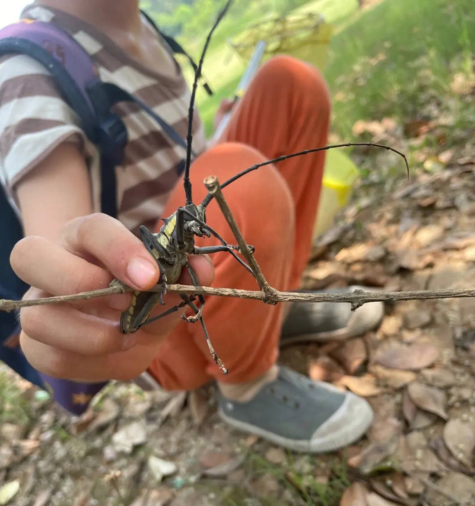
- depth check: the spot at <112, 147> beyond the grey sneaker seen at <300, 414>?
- nope
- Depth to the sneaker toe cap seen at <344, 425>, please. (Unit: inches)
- 21.3 in or so.
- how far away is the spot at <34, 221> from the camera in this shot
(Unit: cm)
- Maybe 40.8 cm.
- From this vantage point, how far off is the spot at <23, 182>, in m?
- Roughly 0.419 m from the viewpoint.
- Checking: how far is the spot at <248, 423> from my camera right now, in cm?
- I'd estimate 58.4 cm.
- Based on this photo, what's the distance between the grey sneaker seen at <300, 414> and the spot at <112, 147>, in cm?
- They're about 30.8 cm apart.
